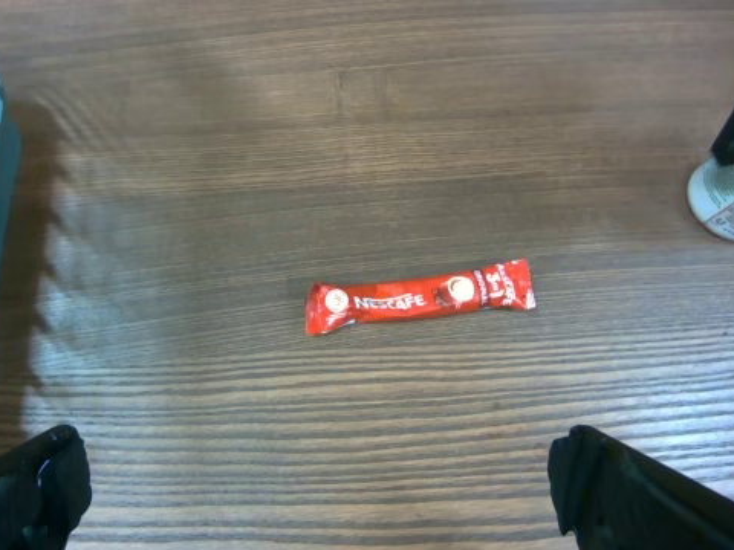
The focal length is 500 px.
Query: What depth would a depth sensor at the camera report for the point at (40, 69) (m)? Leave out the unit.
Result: 0.365
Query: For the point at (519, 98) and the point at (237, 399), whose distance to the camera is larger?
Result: point at (519, 98)
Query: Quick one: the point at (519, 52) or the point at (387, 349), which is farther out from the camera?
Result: point at (519, 52)
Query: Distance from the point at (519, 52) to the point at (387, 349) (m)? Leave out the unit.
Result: 0.273
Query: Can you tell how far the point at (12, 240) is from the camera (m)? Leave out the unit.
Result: 0.320
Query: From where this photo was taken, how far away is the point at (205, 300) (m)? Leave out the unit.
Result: 0.323
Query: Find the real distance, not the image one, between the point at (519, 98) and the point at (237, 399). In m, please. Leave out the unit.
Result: 0.313
